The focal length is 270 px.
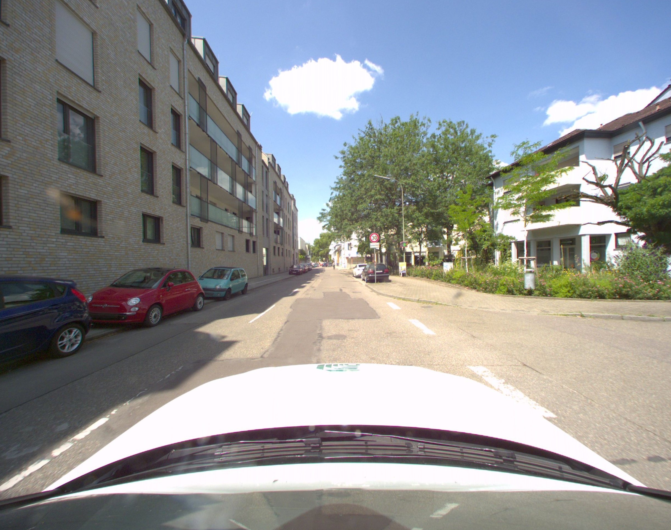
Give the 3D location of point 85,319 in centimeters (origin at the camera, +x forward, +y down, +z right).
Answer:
(506, 102, -475)

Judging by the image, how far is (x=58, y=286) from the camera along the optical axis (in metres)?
4.80

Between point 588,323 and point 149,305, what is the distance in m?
10.8

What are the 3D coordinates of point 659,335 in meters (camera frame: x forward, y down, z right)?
(5.22, 1.35, 6.28)

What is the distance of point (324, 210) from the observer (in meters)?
36.2

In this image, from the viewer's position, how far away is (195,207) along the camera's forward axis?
15758 mm

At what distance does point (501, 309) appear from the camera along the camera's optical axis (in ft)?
27.0

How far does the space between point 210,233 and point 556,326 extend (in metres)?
17.7

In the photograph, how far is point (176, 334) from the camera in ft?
20.2

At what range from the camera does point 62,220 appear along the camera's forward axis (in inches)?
313

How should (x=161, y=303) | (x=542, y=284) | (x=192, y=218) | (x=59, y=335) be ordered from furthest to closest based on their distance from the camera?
(x=192, y=218) > (x=542, y=284) > (x=161, y=303) > (x=59, y=335)

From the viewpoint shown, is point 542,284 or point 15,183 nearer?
point 15,183

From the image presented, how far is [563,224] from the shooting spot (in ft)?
62.2

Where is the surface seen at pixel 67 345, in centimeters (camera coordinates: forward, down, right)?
(473, 141, -475)

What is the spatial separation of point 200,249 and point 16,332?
1266 cm

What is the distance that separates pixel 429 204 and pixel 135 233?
23.2 m

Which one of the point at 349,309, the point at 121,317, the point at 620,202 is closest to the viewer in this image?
the point at 121,317

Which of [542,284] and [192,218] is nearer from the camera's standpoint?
[542,284]

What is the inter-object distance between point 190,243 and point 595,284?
58.8 feet

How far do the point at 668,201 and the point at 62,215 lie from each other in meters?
19.0

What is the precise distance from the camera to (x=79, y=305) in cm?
491

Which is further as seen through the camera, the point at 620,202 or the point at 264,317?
the point at 620,202

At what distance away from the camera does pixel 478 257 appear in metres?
19.2
